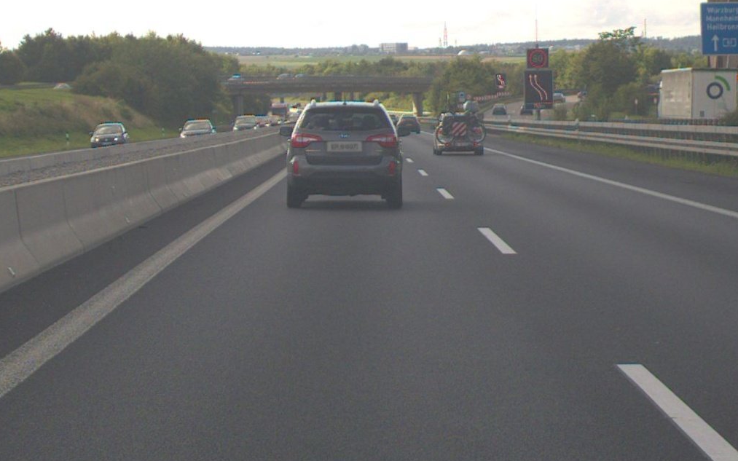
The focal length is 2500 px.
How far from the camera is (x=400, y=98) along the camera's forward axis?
3843 cm

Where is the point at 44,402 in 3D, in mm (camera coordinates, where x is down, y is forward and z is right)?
(900, 13178, -1705)

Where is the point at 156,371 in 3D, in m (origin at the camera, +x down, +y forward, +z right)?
(0.81, 14.51, -1.23)

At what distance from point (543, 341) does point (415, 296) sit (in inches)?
152

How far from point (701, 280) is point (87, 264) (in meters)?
6.13

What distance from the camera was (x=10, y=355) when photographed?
15.7 m

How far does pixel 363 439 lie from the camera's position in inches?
462

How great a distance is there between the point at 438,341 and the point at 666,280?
627cm

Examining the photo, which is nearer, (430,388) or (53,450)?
(53,450)

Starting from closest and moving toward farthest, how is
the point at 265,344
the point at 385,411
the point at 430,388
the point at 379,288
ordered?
the point at 385,411 < the point at 430,388 < the point at 265,344 < the point at 379,288

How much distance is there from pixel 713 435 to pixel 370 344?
4.63 metres

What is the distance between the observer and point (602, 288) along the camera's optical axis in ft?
70.2

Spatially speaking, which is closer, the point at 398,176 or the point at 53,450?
the point at 53,450

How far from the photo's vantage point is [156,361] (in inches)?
598

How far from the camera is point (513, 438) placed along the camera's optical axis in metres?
11.7

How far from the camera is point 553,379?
14.3m

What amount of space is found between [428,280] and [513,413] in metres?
10.1

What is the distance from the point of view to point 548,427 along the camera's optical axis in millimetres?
11981

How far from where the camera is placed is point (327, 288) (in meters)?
21.5

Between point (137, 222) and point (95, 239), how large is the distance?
4.08 metres

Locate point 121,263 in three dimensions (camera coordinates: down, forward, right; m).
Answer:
(0.32, 24.60, -2.44)

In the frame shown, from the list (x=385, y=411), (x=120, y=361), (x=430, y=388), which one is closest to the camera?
(x=385, y=411)

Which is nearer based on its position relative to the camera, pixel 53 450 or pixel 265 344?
pixel 53 450
